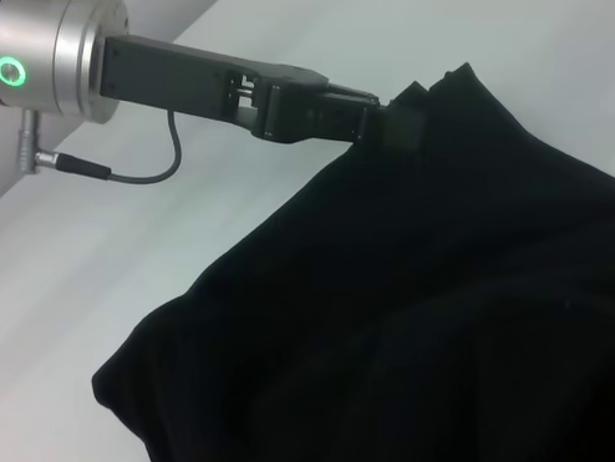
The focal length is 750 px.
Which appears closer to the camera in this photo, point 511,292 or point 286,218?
point 511,292

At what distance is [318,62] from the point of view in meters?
0.559

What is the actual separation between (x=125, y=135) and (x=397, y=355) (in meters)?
0.434

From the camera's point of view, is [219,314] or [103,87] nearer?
[103,87]

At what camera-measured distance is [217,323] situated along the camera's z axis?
38.1 cm

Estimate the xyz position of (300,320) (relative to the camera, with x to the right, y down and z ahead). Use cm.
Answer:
(-0.3, 4.3, 36.4)

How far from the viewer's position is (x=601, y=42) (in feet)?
1.292

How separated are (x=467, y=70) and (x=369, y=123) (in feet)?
0.358

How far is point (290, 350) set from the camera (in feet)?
1.152

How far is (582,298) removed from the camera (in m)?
0.282

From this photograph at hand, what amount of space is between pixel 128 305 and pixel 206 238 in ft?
0.205

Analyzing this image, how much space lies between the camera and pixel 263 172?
0.491 metres

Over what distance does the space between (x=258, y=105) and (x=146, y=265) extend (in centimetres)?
20.2

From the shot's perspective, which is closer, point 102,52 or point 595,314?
point 595,314

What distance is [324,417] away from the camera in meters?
0.310

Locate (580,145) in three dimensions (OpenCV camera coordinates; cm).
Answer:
(12.7, -4.0, 35.0)

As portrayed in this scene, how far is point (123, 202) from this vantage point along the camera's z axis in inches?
22.63
